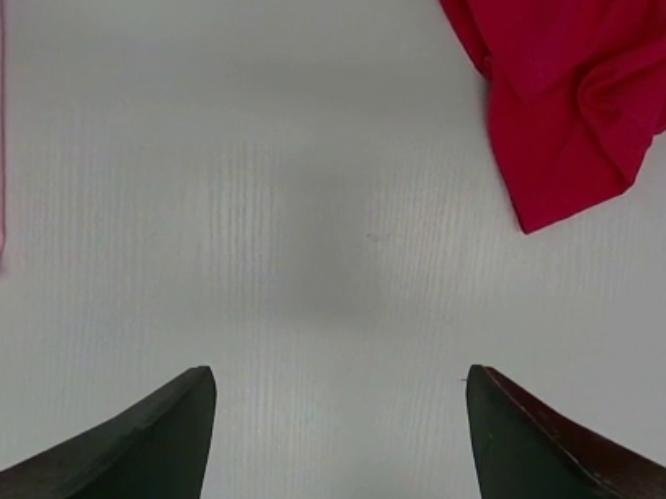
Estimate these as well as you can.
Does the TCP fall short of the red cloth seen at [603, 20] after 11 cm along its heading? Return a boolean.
True
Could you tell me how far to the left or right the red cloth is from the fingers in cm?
Compared with the fingertips, the red cloth sits off to the side by 13.8 cm right.
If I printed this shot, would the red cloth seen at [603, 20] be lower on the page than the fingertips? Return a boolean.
False.
